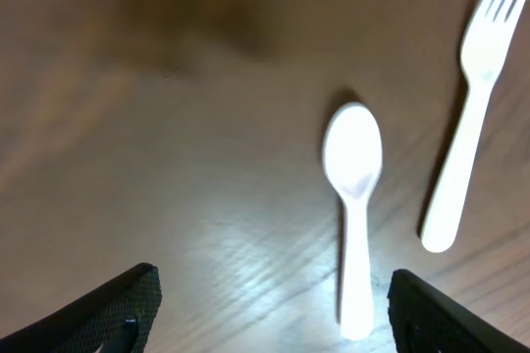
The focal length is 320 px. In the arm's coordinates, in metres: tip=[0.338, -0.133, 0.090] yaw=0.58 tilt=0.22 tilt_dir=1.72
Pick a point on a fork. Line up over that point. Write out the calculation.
Fork: at (496, 15)
Where the gripper would land: (257, 195)
Error right in the image ~ 0.126 m
Error up in the image ~ 0.101 m
Image right, in the arm's axes = (cos(yaw), sin(yaw)) = (cos(0.58), sin(0.58)) = (0.836, 0.548)
Image up, in the arm's axes = (-sin(yaw), cos(yaw)) = (-0.548, 0.836)
Move = error right * image right + error up * image up = 0.126 * (0.836, 0.548) + 0.101 * (-0.548, 0.836) = (0.050, 0.153) m
New position = tip + move = (0.338, -0.133) + (0.050, 0.153) = (0.388, 0.020) m
Length of the move = sqrt(0.050**2 + 0.153**2) = 0.161 m
Lined up before the move (within 0.02 m)? 0.161 >= 0.02, so no
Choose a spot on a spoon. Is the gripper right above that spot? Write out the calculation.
Spoon: at (351, 145)
Where the gripper would land: (257, 195)
Error right in the image ~ 0.054 m
Error up in the image ~ 0.031 m
Image right, in the arm's axes = (cos(yaw), sin(yaw)) = (cos(0.58), sin(0.58)) = (0.836, 0.548)
Image up, in the arm's axes = (-sin(yaw), cos(yaw)) = (-0.548, 0.836)
Move = error right * image right + error up * image up = 0.054 * (0.836, 0.548) + 0.031 * (-0.548, 0.836) = (0.028, 0.056) m
New position = tip + move = (0.338, -0.133) + (0.028, 0.056) = (0.366, -0.077) m
Length of the move = sqrt(0.028**2 + 0.056**2) = 0.063 m
Lined up (within 0.02 m)? 0.063 >= 0.02, so no
